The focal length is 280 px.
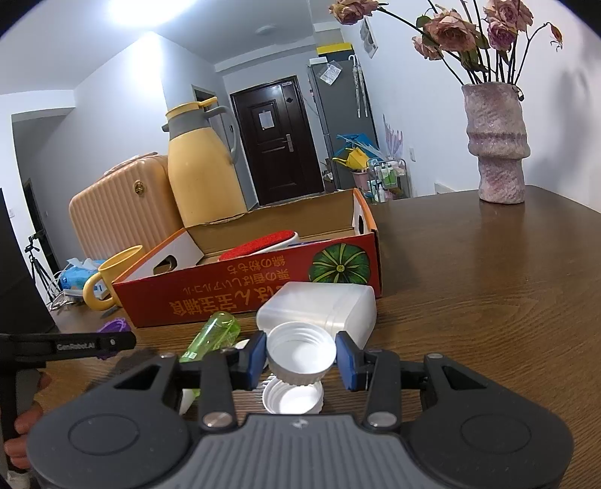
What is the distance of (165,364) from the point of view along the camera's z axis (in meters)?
0.080

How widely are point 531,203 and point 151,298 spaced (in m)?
0.676

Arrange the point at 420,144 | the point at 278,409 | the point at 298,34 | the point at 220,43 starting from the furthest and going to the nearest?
the point at 298,34, the point at 220,43, the point at 420,144, the point at 278,409

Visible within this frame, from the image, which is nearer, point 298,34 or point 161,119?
point 161,119

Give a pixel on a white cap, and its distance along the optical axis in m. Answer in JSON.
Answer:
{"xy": [301, 354], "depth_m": 0.134}

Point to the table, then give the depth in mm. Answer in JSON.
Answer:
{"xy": [488, 282], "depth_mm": 246}

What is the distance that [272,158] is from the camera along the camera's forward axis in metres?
4.356

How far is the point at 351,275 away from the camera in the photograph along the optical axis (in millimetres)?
263

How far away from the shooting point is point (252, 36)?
2.849m

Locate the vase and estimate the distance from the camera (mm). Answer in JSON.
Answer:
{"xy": [496, 143], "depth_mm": 379}

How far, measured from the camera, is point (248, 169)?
441.2 cm

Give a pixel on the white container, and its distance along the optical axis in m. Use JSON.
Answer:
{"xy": [319, 309], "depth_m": 0.211}

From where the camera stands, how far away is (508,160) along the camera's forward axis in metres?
0.388

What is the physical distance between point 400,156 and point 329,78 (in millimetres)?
1330

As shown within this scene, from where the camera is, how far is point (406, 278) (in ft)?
0.966

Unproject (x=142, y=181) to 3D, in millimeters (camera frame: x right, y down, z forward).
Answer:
(-323, -183, 483)

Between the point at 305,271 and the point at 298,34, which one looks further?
the point at 298,34

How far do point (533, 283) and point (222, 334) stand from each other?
1.038 feet

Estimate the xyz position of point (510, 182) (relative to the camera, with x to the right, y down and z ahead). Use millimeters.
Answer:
(402, -170, 406)

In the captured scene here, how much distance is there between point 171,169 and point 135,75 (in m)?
2.882

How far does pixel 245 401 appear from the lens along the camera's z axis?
0.193 meters
